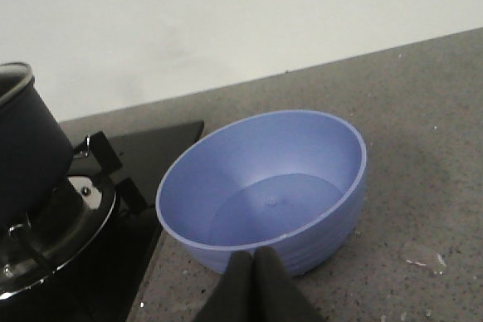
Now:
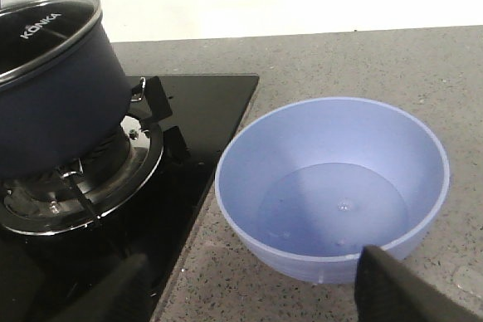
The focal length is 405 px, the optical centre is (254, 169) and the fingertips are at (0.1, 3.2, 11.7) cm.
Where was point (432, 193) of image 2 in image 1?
[355, 170]
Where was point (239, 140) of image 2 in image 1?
[178, 165]
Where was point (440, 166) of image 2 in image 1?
[357, 146]
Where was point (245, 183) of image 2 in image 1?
[191, 206]
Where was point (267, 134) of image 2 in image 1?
[206, 157]
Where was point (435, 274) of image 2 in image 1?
[383, 254]
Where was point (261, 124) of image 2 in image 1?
[198, 148]
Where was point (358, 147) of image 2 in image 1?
[293, 155]
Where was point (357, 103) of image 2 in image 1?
[282, 115]
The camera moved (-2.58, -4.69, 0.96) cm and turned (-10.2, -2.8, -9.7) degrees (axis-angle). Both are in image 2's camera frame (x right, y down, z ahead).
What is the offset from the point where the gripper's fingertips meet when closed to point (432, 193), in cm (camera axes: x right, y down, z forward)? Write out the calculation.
Match in image 1: (355, 170)
Lens distortion: small
With the camera's turn undone = (355, 170) rotated by (10.2, 2.8, 9.7) degrees = (382, 116)
Parallax in y = 116 - 193 = -77 px
Pixels from centre = 116 - 169 = -53 px
Depth = (focal length * move down - pixels from centre * move ahead) / parallax = (405 * (-4.69) - (-53) * 0.96) / (-77) = (-1899.45 - (-50.88)) / (-77) = -1848.57 / (-77) = 24.0 cm
Right of the camera = (x - centre x) * depth / focal length = (432 - 254) * 24.0 / 405 = 10.5 cm
Down from the camera = (y - centre y) * depth / focal length = (193 - 169) * 24.0 / 405 = 1.4 cm
Offset = (right, down, depth) - fingertips = (10.5, 1.4, 24.0) - (0.1, 3.2, 11.7) = (10.4, -1.8, 12.3) cm
Would closing now pinch that exact spot? no
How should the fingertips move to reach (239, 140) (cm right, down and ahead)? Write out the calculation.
Match in image 1: (178, 165)
Lens distortion: small
With the camera's turn undone = (178, 165) rotated by (10.2, 2.8, 9.7) degrees = (205, 81)
Parallax in y = 81 - 140 = -59 px
Pixels from centre = 81 - 169 = -88 px
Depth = (focal length * move down - pixels from centre * move ahead) / parallax = (405 * (-4.69) - (-88) * 0.96) / (-59) = (-1899.45 - (-84.48)) / (-59) = -1814.97 / (-59) = 30.8 cm
Right of the camera = (x - centre x) * depth / focal length = (239 - 254) * 30.8 / 405 = -1.1 cm
Down from the camera = (y - centre y) * depth / focal length = (140 - 169) * 30.8 / 405 = -2.2 cm
Offset = (right, down, depth) - fingertips = (-1.1, -2.2, 30.8) - (0.1, 3.2, 11.7) = (-1.2, -5.4, 19.1) cm
Would closing now pinch that exact spot? no
